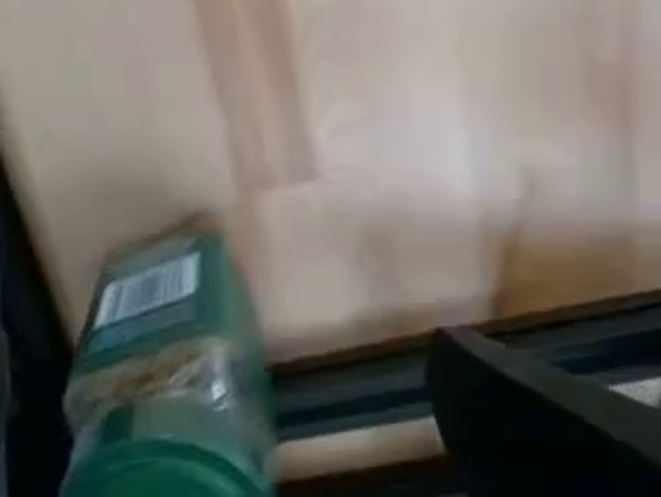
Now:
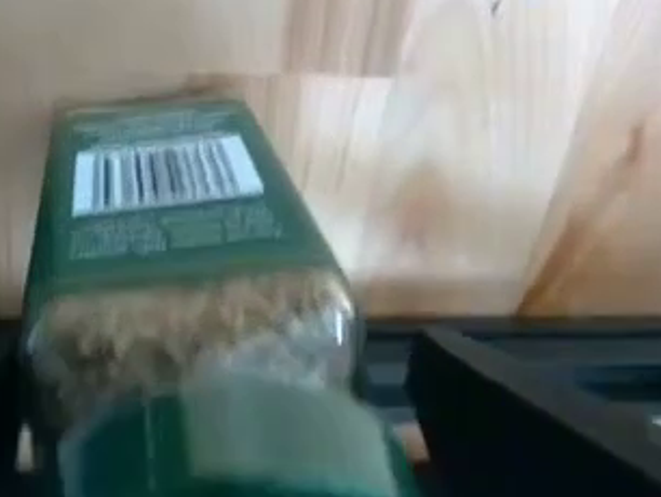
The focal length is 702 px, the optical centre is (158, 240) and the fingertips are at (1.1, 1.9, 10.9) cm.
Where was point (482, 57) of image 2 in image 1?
[378, 153]
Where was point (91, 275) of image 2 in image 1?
[97, 359]
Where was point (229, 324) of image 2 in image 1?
[153, 373]
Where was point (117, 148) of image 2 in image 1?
[128, 278]
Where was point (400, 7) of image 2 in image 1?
[306, 142]
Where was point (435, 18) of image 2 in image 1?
[332, 139]
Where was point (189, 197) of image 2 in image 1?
[157, 303]
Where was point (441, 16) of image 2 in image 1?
[335, 137]
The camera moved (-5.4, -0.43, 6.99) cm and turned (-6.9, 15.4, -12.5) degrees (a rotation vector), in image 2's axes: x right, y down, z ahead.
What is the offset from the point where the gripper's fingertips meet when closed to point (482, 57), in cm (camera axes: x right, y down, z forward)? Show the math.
Match in image 1: (378, 153)
Lens distortion: small
Corrected for the turn = (378, 153) rotated by (6.9, -15.4, 12.5) degrees = (208, 101)
Parallax in x = 208 - 482 = -274 px
Pixels from centre = 208 - 158 = 50 px
Depth = (focal length * move right - pixels from centre * move ahead) / parallax = (702 * (-5.4) - 50 * 6.99) / (-274) = (-3790.8 - 349.5) / (-274) = -4140.3 / (-274) = 15.1 cm
Right of the camera = (x - centre x) * depth / focal length = (482 - 158) * 15.1 / 702 = 7.0 cm
Down from the camera = (y - centre y) * depth / focal length = (57 - 240) * 15.1 / 702 = -3.9 cm
From the fingertips = (right, down, depth) - fingertips = (7.0, -3.9, 15.1) - (1.1, 1.9, 10.9) = (5.9, -5.8, 4.2) cm
Is that point where the fingertips would close? no
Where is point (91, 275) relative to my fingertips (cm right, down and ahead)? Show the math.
Match in image 1: (97, 359)
Lens distortion: small
Corrected for the turn = (97, 359) rotated by (6.9, -15.4, 12.5) degrees = (-116, 240)
Parallax in x = -116 - 91 = -207 px
Pixels from centre = -116 - 158 = -274 px
Depth = (focal length * move right - pixels from centre * move ahead) / parallax = (702 * (-5.4) - (-274) * 6.99) / (-207) = (-3790.8 - (-1915.26)) / (-207) = -1875.54 / (-207) = 9.1 cm
Right of the camera = (x - centre x) * depth / focal length = (91 - 158) * 9.1 / 702 = -0.9 cm
Down from the camera = (y - centre y) * depth / focal length = (275 - 240) * 9.1 / 702 = 0.5 cm
From the fingertips = (right, down, depth) - fingertips = (-0.9, 0.5, 9.1) - (1.1, 1.9, 10.9) = (-2.0, -1.4, -1.8) cm
Is that point where the fingertips would close? no
